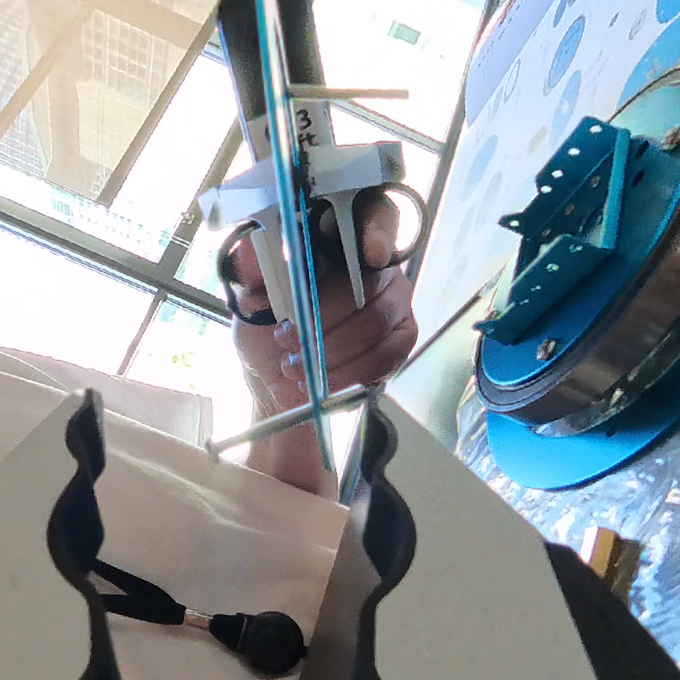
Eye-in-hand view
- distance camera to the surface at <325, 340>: 30.9 centimetres.
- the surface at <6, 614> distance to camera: 6.9 centimetres.
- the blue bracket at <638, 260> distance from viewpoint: 15.7 centimetres.
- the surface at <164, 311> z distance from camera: 222.0 centimetres.
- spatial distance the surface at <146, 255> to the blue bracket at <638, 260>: 226.7 centimetres.
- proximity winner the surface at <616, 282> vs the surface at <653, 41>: The surface at <616, 282>.
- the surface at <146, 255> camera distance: 228.0 centimetres.
